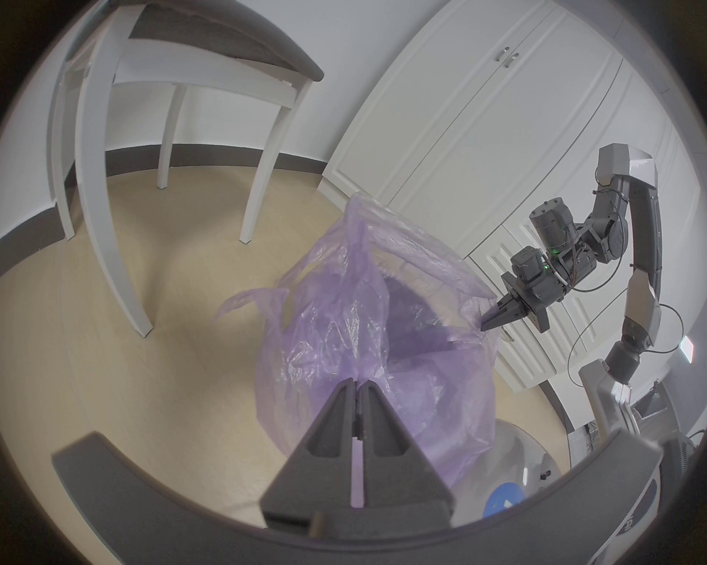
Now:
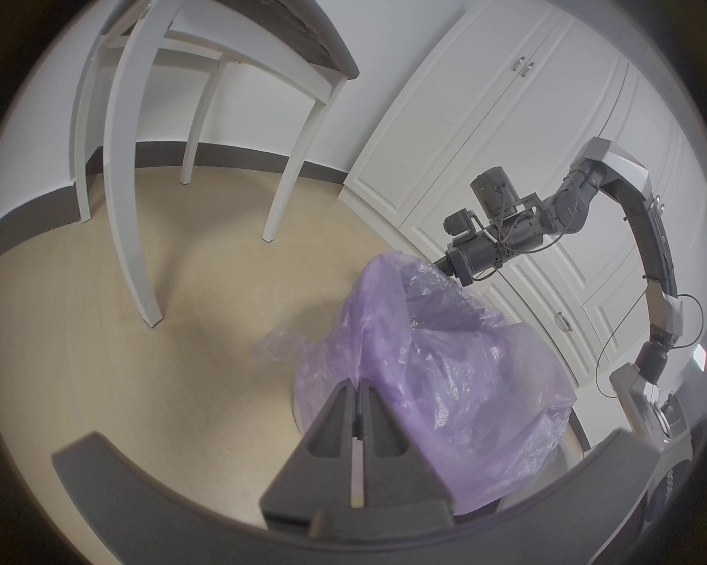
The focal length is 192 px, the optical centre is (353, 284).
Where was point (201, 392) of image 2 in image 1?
[194, 391]
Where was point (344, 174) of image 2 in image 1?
[322, 164]
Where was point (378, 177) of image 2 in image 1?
[356, 169]
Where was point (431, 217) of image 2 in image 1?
[408, 208]
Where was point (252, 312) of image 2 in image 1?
[234, 314]
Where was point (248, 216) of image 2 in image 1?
[225, 218]
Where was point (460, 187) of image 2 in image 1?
[436, 178]
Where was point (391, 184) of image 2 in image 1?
[369, 176]
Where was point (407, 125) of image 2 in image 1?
[384, 115]
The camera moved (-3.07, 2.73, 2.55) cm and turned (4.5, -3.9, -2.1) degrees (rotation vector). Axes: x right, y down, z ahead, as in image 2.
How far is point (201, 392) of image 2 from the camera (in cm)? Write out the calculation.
In image 1: (194, 391)
Lens distortion: too large to triangulate
Estimated depth ~ 19.9 cm
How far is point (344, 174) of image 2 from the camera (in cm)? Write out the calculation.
In image 1: (322, 164)
Lens distortion: too large to triangulate
Estimated depth ~ 117.6 cm
